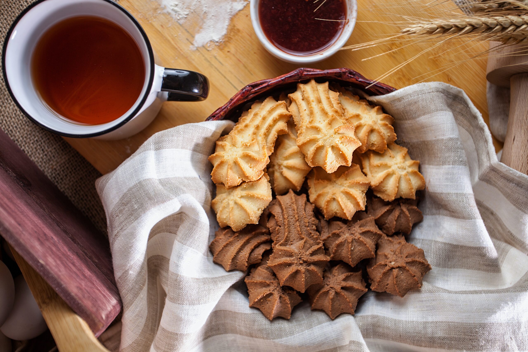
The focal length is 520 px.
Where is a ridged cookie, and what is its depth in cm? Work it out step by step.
Pixel: (322, 127)
Edge pixels: (304, 84), (337, 167)
Size in the image = sqrt((337 - 304)^2 + (167 - 84)^2) = 89 px
Actual size: about 6.2 cm
Distance = focal length * actual size / size in the image = 520 * 6.2 / 89 = 36.2 cm
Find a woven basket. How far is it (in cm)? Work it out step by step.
Pixel: (291, 83)
Edge pixels: (206, 120), (394, 88)
Size in the image = sqrt((394 - 206)^2 + (120 - 88)^2) = 191 px
Actual size: about 13.5 cm
Distance = focal length * actual size / size in the image = 520 * 13.5 / 191 = 36.8 cm
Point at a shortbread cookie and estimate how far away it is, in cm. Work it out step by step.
Pixel: (296, 243)
Edge pixels: (290, 190), (303, 291)
Size in the image = sqrt((303 - 290)^2 + (291 - 190)^2) = 102 px
Actual size: about 7.0 cm
Distance = focal length * actual size / size in the image = 520 * 7.0 / 102 = 35.7 cm
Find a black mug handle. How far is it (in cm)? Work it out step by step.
Pixel: (185, 85)
Edge pixels: (161, 80), (208, 90)
Size in the image = sqrt((208 - 161)^2 + (90 - 80)^2) = 48 px
Actual size: about 3.2 cm
Distance = focal length * actual size / size in the image = 520 * 3.2 / 48 = 34.7 cm
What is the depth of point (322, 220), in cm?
37.6
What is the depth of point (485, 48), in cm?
40.8
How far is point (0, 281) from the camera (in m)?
0.40
